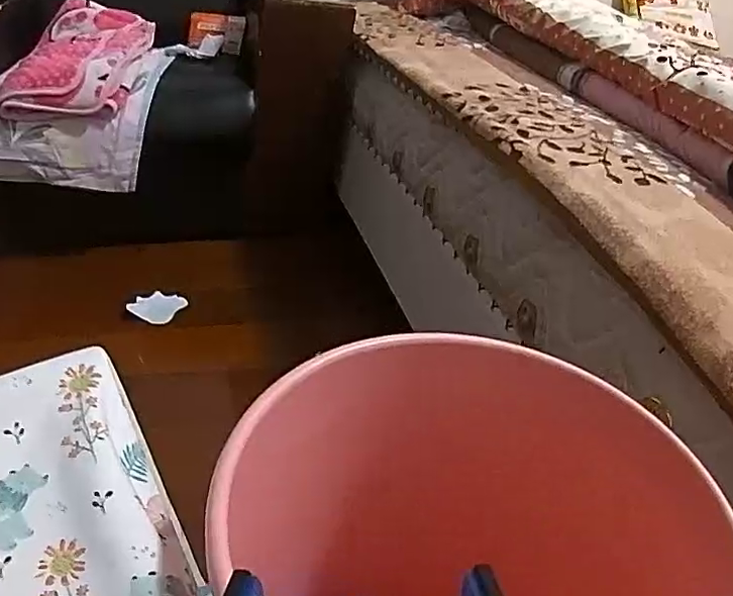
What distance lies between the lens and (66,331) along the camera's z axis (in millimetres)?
1043

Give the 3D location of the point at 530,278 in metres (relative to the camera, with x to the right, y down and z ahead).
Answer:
(0.185, -0.026, 0.695)

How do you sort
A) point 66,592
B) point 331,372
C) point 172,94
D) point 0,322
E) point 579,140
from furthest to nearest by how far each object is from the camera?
point 172,94
point 0,322
point 579,140
point 331,372
point 66,592

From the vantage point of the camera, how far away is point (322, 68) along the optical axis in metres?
1.188

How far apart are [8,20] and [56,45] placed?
0.142 metres

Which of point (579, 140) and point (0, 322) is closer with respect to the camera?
point (579, 140)

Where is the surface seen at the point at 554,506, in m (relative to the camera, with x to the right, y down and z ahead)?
(0.102, 0.109, 0.311)

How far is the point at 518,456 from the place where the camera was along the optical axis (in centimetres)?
31.4

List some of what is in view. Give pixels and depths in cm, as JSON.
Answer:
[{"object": "pink bin", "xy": [473, 452], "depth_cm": 31.8}, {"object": "bed", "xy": [724, 229], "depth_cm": 57.9}, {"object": "black armchair", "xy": [149, 46], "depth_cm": 126.2}]

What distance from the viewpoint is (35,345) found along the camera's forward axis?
3.296 ft

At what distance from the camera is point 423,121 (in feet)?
3.154

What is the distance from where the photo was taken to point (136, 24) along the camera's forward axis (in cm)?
125.1

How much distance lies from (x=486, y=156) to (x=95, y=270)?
0.836 m

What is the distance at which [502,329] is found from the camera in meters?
0.754

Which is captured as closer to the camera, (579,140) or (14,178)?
(579,140)

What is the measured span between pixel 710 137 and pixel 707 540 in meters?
0.661

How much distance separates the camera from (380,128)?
1.132 m

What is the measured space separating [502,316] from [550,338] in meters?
0.110
